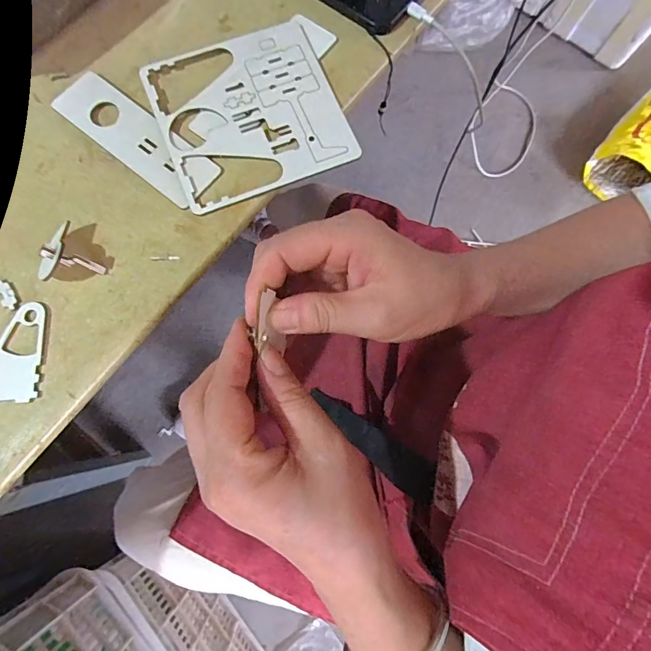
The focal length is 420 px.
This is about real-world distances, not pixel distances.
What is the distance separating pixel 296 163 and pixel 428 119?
3.535 ft

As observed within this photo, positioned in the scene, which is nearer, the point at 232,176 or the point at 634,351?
the point at 634,351

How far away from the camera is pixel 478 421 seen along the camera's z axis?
0.973 ft

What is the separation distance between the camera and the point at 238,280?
1.090m

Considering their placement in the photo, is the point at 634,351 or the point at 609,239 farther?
the point at 609,239

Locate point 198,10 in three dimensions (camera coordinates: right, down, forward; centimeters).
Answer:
(-11.3, -28.2, 37.2)

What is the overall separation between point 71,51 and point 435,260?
362 mm

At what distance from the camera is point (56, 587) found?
23.87 inches

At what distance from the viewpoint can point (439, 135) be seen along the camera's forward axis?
1230 mm

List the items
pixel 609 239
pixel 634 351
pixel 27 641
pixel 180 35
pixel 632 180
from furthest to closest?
pixel 632 180, pixel 27 641, pixel 180 35, pixel 609 239, pixel 634 351

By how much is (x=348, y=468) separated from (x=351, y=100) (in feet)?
0.990

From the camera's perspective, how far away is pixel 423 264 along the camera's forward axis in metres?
0.232

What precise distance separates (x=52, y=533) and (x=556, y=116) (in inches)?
66.78

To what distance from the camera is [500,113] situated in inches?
47.90

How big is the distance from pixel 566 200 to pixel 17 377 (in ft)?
4.271

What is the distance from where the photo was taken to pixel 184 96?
0.348 m

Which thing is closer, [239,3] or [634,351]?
[634,351]

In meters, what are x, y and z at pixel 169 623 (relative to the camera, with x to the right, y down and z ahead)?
(-0.266, 0.510, 0.712)

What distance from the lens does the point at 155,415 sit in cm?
101.1

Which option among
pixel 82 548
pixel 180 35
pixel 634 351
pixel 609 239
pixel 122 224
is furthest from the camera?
pixel 82 548

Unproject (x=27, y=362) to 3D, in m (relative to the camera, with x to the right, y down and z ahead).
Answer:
(-0.209, 0.026, 0.291)

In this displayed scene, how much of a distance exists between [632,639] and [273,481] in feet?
0.482

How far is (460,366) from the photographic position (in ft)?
1.332
